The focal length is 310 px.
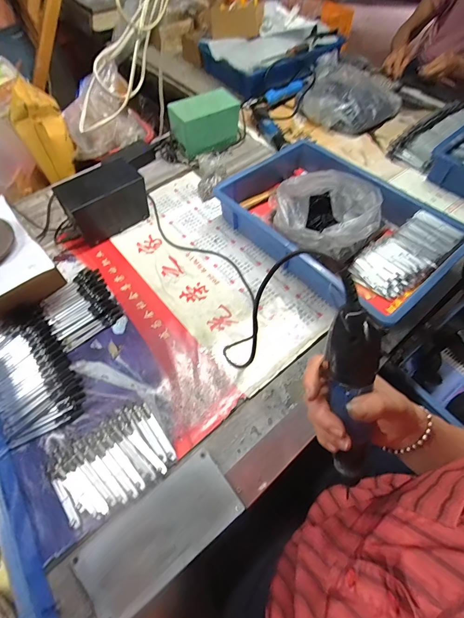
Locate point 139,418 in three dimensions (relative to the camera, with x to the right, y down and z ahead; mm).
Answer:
(-140, 166, 472)

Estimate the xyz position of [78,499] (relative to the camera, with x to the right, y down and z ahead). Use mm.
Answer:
(-204, 253, 414)

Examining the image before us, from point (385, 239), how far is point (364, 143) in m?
0.394

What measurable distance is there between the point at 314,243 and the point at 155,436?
41.2 cm

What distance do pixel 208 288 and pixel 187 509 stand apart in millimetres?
362

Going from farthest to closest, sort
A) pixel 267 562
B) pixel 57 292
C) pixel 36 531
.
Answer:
pixel 57 292
pixel 267 562
pixel 36 531

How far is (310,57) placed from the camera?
2.896 feet

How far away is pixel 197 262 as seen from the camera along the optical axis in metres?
0.642

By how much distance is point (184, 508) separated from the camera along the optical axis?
1.334ft

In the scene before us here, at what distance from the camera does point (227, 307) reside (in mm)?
585

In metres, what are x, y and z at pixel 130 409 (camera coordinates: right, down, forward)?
(-0.157, 0.155, 0.482)

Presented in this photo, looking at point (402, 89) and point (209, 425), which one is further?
point (402, 89)

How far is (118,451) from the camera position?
0.442 metres

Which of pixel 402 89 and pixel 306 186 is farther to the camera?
pixel 402 89

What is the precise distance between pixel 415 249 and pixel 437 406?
11.64 inches

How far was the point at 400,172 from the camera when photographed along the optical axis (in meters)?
0.812

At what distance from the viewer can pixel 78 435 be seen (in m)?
0.463

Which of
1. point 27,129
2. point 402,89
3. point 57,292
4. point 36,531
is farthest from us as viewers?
point 402,89

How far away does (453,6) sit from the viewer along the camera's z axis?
0.946 metres

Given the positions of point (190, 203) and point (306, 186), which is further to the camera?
point (190, 203)

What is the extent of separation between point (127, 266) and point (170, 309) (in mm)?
143

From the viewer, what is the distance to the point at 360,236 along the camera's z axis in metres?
0.551

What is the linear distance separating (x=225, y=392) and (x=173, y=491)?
0.153 m
